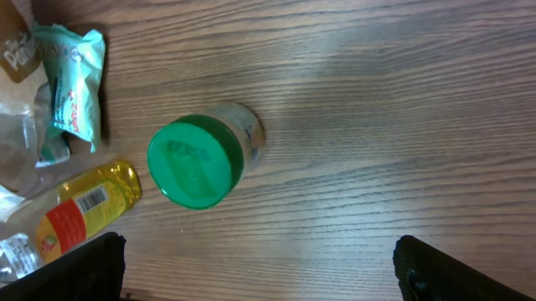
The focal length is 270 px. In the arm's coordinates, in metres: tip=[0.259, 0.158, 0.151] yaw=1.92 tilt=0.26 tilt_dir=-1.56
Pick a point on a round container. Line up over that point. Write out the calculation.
Round container: at (205, 147)
Going straight down, the gripper lands at: (310, 129)
Offset right in the image ≈ -0.061 m
Offset up in the image ≈ 0.006 m (measured parallel to the ground, though from here the point appears below the landing spot)
Image right, in the arm's axes = (cos(yaw), sin(yaw)) = (cos(1.92), sin(1.92)) = (-0.342, 0.940)
Image up, in the arm's axes = (-sin(yaw), cos(yaw)) = (-0.940, -0.342)
Move = offset right × image right + offset up × image up = -0.061 × (-0.342, 0.940) + 0.006 × (-0.940, -0.342) = (0.015, -0.059) m
Goal = tip + move = (0.259, 0.158) + (0.015, -0.059) = (0.274, 0.099) m
Distance to move = √(0.015² + (-0.059)²) = 0.061 m
Already lined up (within 0.02 m)? 0.061 ≥ 0.02, so no
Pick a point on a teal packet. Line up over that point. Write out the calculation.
Teal packet: at (71, 53)
Going straight down, the gripper lands at: (310, 129)
Offset right in the image ≈ -0.223 m
Offset up in the image ≈ 0.064 m
Image right, in the arm's axes = (cos(yaw), sin(yaw)) = (cos(1.92), sin(1.92)) = (-0.342, 0.940)
Image up, in the arm's axes = (-sin(yaw), cos(yaw)) = (-0.940, -0.342)
Move = offset right × image right + offset up × image up = -0.223 × (-0.342, 0.940) + 0.064 × (-0.940, -0.342) = (0.016, -0.232) m
Goal = tip + move = (0.259, 0.158) + (0.016, -0.232) = (0.275, -0.074) m
Distance to move = √(0.016² + (-0.232)²) = 0.233 m
Already lined up (within 0.02 m)? 0.233 ≥ 0.02, so no
